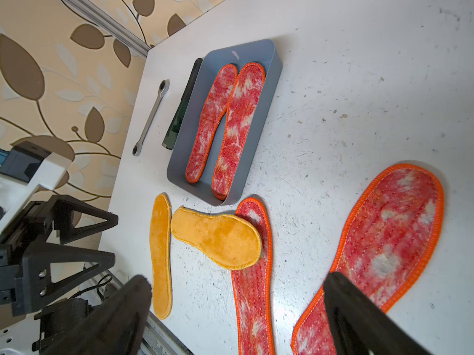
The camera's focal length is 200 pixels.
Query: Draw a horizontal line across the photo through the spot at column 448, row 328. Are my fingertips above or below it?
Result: Above
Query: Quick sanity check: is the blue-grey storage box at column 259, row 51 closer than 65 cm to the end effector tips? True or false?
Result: True
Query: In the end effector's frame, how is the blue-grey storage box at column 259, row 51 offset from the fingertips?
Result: Right: 4.3 cm, up: 11.2 cm, forward: 34.2 cm
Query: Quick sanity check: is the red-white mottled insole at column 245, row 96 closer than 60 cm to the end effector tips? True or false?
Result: True
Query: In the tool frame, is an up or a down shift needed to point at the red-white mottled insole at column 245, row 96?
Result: Up
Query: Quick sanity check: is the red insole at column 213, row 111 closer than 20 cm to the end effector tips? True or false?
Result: False
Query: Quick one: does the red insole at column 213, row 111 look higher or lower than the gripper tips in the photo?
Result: Higher
